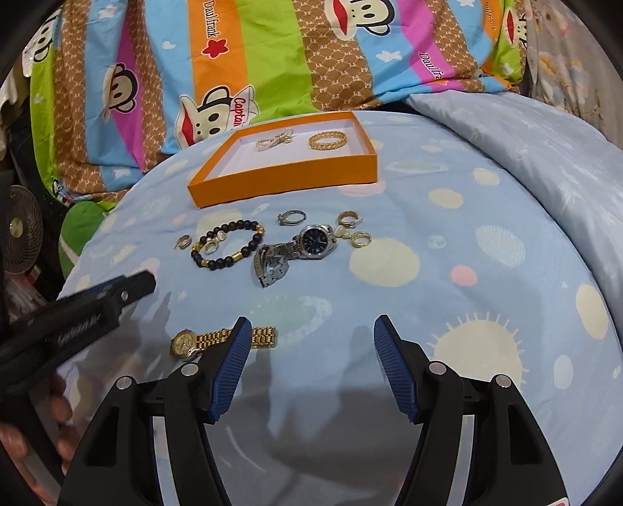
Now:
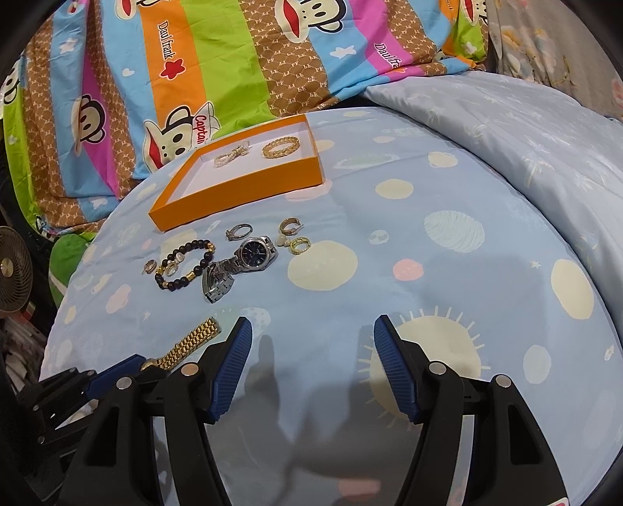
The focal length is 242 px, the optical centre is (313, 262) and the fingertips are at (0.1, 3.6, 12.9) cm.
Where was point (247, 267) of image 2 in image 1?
[305, 255]
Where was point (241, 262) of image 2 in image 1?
[299, 248]
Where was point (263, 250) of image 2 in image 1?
[324, 239]
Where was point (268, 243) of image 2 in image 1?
[330, 232]
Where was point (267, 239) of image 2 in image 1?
[329, 228]
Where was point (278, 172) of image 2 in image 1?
[331, 164]
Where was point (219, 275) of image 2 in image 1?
[273, 259]
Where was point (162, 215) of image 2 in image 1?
[201, 191]
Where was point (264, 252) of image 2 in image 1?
[325, 241]
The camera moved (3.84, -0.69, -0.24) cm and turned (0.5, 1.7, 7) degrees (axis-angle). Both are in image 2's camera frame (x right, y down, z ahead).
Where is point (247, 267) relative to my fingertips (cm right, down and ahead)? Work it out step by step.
Same point in image 1: (305, 255)
Lens distortion: small
With the camera's turn undone = (305, 255) rotated by (-0.5, -1.7, -7) degrees = (297, 259)
Disparity in x = 297 - 247 = 50 px
Pixels from centre = 297 - 313 = -16 px
Depth = (focal length * move right - pixels from centre * move ahead) / disparity = (242 * 3.84 - (-16) * (-0.24)) / 50 = (929.28 - 3.84) / 50 = 925.44 / 50 = 18.5 cm
Right of the camera = (x - centre x) * depth / focal length = (247 - 313) * 18.5 / 242 = -5.0 cm
Down from the camera = (y - centre y) * depth / focal length = (267 - 262) * 18.5 / 242 = 0.4 cm
Offset = (right, down, depth) - fingertips = (-5.0, 0.4, 18.5) - (0.1, 3.6, 12.9) = (-5.1, -3.2, 5.6) cm
Between the fingers? no
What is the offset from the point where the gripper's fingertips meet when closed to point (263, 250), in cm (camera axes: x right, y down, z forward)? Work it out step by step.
Same point in image 1: (324, 239)
Lens distortion: small
With the camera's turn undone = (324, 239) rotated by (-0.5, -1.7, -7) degrees = (314, 240)
Disparity in x = 314 - 263 = 51 px
Pixels from centre = 314 - 313 = 1 px
Depth = (focal length * move right - pixels from centre * move ahead) / disparity = (242 * 3.84 - 1 * (-0.24)) / 51 = (929.28 - (-0.24)) / 51 = 929.52 / 51 = 18.2 cm
Right of the camera = (x - centre x) * depth / focal length = (263 - 313) * 18.2 / 242 = -3.8 cm
Down from the camera = (y - centre y) * depth / focal length = (250 - 262) * 18.2 / 242 = -0.9 cm
Offset = (right, down, depth) - fingertips = (-3.8, -0.9, 18.2) - (0.1, 3.6, 12.9) = (-3.9, -4.5, 5.3) cm
Between the fingers? no
